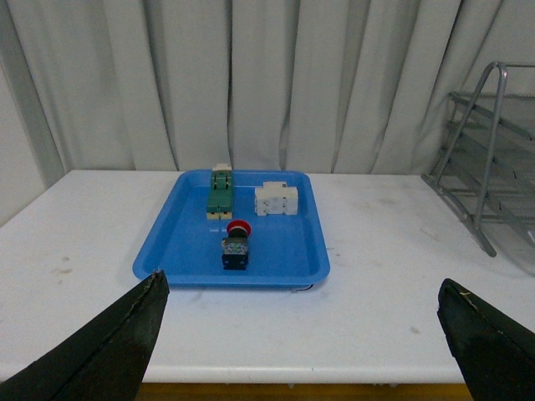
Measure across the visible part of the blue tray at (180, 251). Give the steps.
Real size ≈ 26.2 cm
Opposite edges: (153, 226), (321, 231)
Size in the image = √((321 - 153)² + (231 - 226)²) = 168 px
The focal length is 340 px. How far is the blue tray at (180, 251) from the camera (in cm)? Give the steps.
Distance = focal length × real size / size in the image = 340 × 26.2 / 168 = 53.0 cm
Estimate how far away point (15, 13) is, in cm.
56.8
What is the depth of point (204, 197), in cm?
67.0
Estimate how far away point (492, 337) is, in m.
0.077
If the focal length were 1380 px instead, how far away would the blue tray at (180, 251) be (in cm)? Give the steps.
Distance = focal length × real size / size in the image = 1380 × 26.2 / 168 = 215.2 cm
